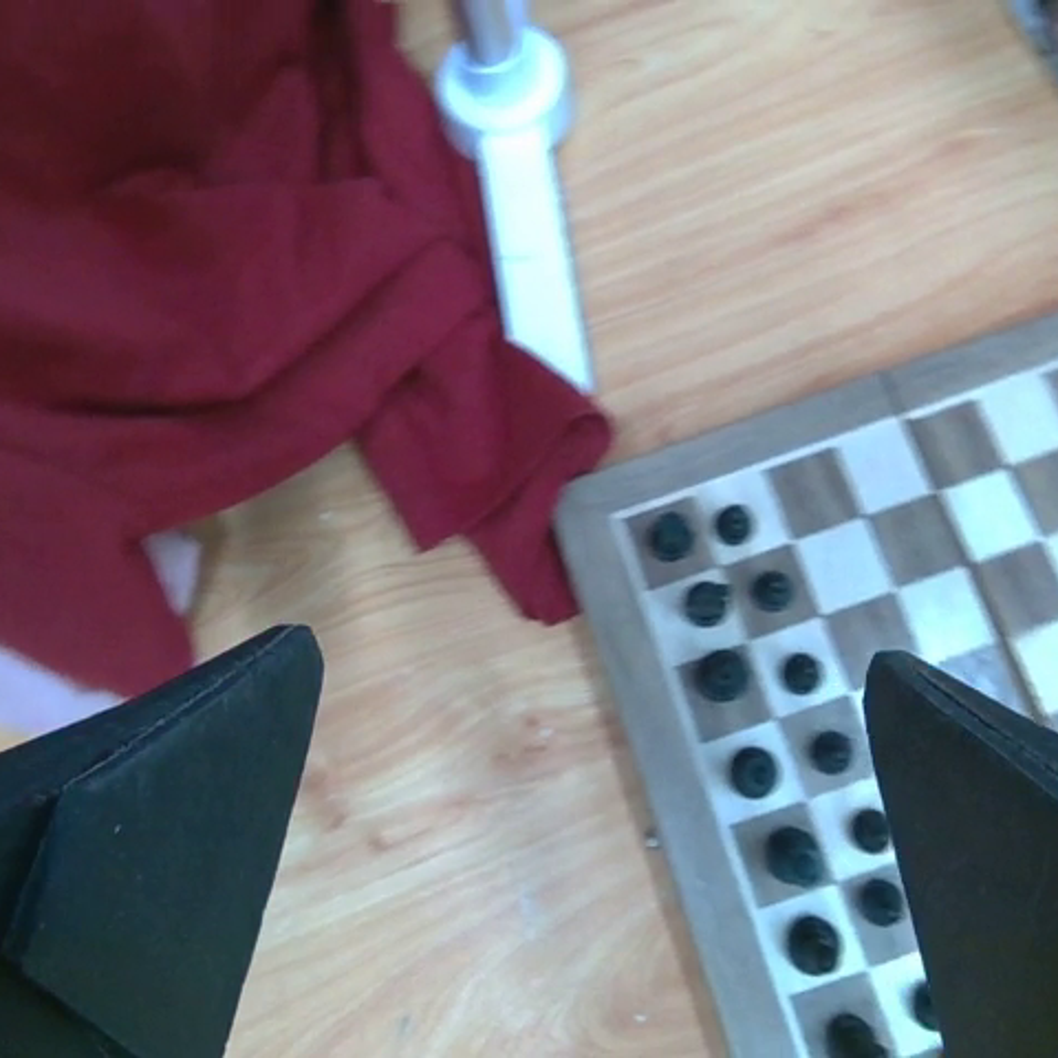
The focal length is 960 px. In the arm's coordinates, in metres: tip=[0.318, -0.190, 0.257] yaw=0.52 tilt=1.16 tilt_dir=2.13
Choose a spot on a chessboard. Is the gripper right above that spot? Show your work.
Chessboard: at (1045, 508)
Where the gripper would land: (643, 748)
Gap right in the image ~ 0.155 m
Gap up in the image ~ 0.091 m
Image right, in the arm's axes = (cos(yaw), sin(yaw)) = (cos(0.52), sin(0.52)) = (0.868, 0.497)
Image up, in the arm's axes = (-sin(yaw), cos(yaw)) = (-0.497, 0.868)
Move = gap right * image right + gap up * image up = 0.155 * (0.868, 0.497) + 0.091 * (-0.497, 0.868) = (0.089, 0.156) m
Goal = tip + move = (0.318, -0.190) + (0.089, 0.156) = (0.407, -0.034) m
Distance to move = sqrt(0.089**2 + 0.156**2) = 0.180 m
Lined up (within 0.02 m)? 0.180 >= 0.02, so no
